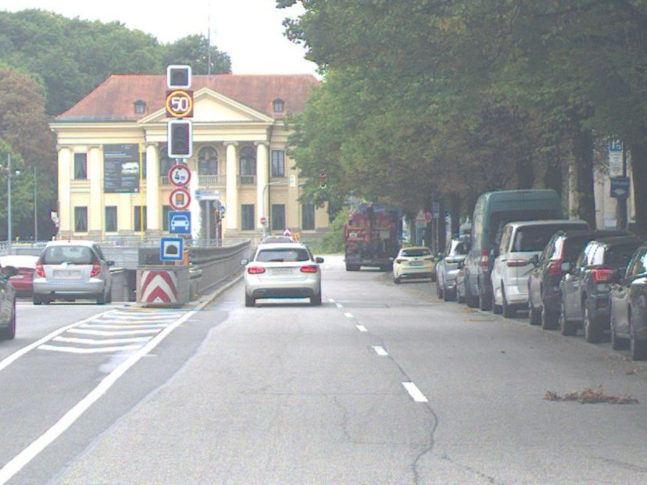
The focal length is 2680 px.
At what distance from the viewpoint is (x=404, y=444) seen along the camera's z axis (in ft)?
63.7

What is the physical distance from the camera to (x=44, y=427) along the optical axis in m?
20.3

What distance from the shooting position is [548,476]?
55.4ft

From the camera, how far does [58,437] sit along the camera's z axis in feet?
63.6

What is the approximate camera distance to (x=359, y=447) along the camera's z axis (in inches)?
746

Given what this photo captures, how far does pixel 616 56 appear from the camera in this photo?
4991 cm

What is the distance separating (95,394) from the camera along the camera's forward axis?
2420 cm

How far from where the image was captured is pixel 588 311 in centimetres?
4151
